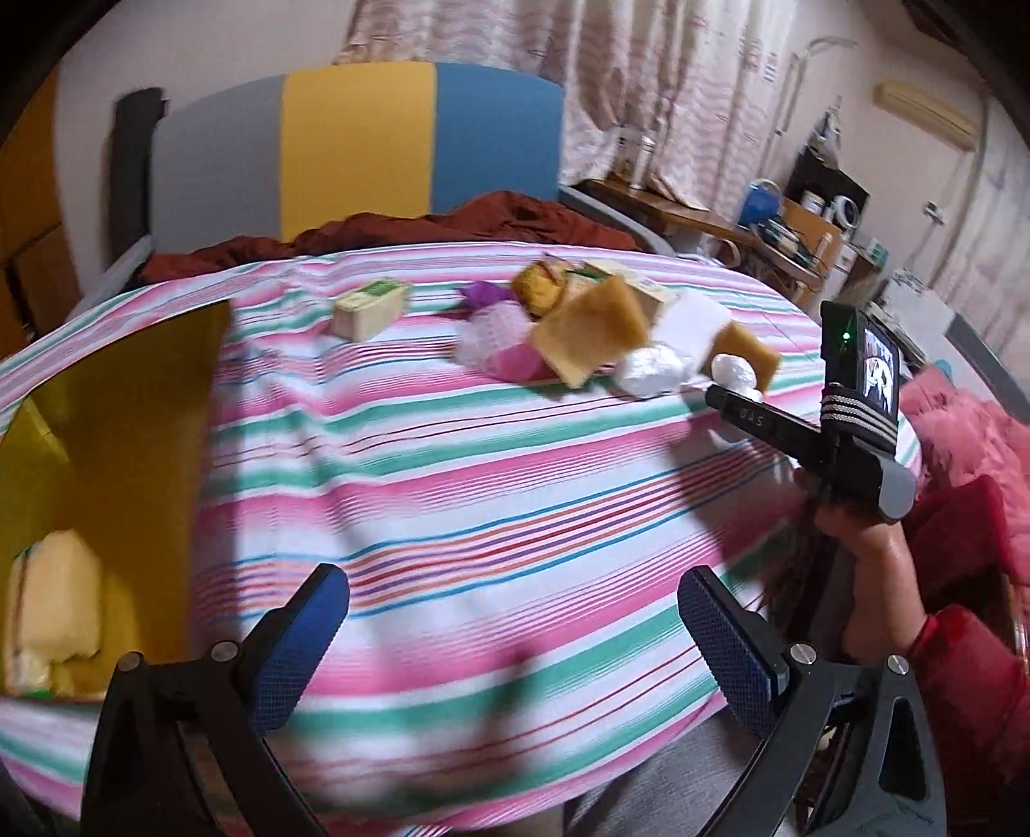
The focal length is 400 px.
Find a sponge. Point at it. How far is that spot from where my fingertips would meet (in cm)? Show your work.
Where the fingertips would meet: pixel (511, 553), depth ~ 13.1 cm
Sponge: pixel (591, 329), depth ~ 25.3 cm
Forward = object depth - fingertip depth = 25.3 - 13.1 = 12.2 cm
Right of the fingertips ~ 5.4 cm
Down from the fingertips ~ -11.5 cm
Straight-line distance = sqrt(forward**2 + right**2 + down**2) = sqrt(12.2**2 + 5.4**2 + (-11.5)**2) = 17.6 cm
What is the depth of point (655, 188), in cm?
107.9
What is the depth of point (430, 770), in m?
0.120
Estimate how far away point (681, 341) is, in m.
0.334
